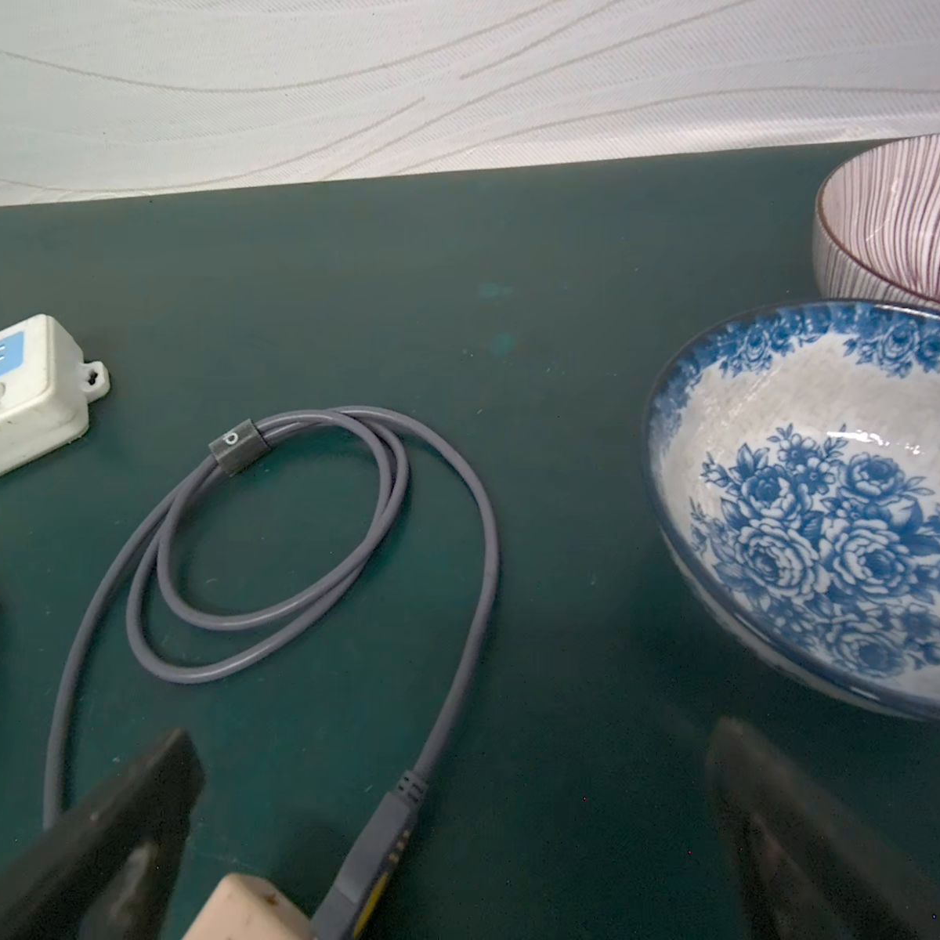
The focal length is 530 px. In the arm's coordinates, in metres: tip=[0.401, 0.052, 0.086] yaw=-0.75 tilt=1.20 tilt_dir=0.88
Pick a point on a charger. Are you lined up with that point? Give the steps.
Charger: at (247, 911)
Going straight down, the gripper lands at: (487, 834)
Gap right in the picture ≈ -0.054 m
Gap up in the picture ≈ -0.018 m
Picture right, in the arm's axes = (cos(yaw), sin(yaw)) = (cos(-0.75), sin(-0.75)) = (0.732, -0.682)
Picture up, in the arm's axes = (-sin(yaw), cos(yaw)) = (0.682, 0.732)
Move = gap right * picture right + gap up * picture up = -0.054 * (0.732, -0.682) + (-0.018) * (0.682, 0.732) = (-0.052, 0.024) m
New position = tip + move = (0.401, 0.052) + (-0.052, 0.024) = (0.349, 0.076) m
Distance to move = sqrt((-0.052)^2 + 0.024^2) = 0.057 m
Lined up (within 0.02 m)? 0.057 >= 0.02, so no
